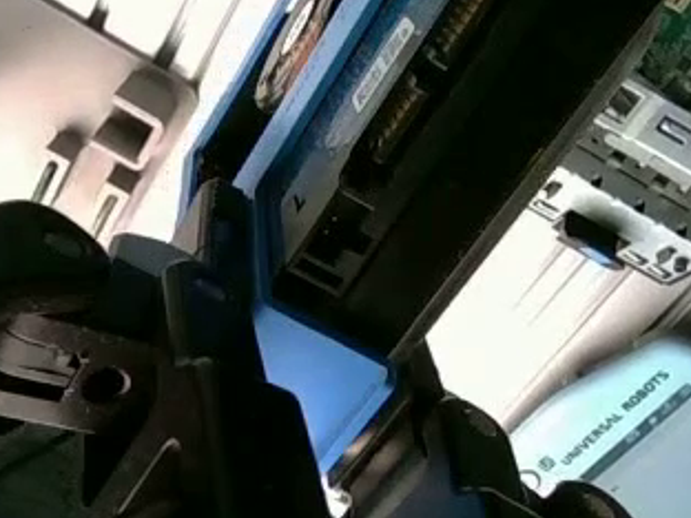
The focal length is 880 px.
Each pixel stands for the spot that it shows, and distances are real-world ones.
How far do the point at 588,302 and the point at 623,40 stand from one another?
0.413m

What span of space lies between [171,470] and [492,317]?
0.452 m

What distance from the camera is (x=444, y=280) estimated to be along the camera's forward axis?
5.44 inches

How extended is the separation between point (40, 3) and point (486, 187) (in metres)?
0.379

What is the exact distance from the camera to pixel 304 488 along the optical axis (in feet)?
0.282

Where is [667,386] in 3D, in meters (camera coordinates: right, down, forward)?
(0.178, 0.072, 0.508)

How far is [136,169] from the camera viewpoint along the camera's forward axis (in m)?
0.481

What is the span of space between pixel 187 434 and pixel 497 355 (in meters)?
0.464

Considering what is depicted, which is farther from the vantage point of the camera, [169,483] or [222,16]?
[222,16]

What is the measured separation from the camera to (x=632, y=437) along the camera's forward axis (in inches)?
20.73

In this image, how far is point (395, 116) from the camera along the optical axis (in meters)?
0.134

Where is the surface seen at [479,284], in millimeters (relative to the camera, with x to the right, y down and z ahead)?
(76, 16, 520)

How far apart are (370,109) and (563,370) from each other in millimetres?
435

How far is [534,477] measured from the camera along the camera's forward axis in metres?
0.535

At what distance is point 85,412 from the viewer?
0.109 m

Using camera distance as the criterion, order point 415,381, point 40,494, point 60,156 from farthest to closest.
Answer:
point 40,494 → point 60,156 → point 415,381

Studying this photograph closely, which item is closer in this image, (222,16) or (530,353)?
(222,16)

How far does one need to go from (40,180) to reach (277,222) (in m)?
0.339

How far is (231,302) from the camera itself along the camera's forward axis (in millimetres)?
118

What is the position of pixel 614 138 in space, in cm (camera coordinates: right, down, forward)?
(10.1, -4.5, 35.3)

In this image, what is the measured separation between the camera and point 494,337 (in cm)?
53.4

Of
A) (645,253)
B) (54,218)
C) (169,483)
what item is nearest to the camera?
(169,483)
